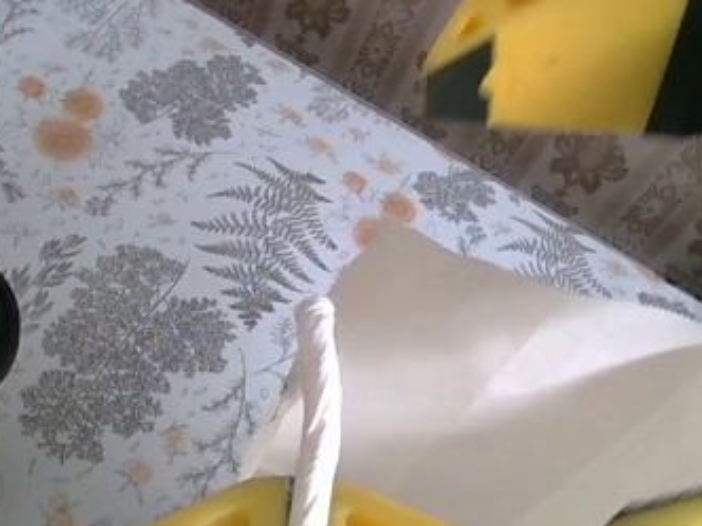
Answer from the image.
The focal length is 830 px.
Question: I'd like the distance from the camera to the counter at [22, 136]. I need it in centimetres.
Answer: 54.9 centimetres

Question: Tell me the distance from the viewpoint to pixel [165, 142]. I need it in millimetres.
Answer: 595 millimetres

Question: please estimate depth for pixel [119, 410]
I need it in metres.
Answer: 0.456 metres

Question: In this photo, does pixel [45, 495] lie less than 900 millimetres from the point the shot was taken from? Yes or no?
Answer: Yes

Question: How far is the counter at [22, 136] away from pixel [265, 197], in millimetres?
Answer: 176 millimetres

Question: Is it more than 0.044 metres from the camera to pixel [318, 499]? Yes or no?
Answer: Yes

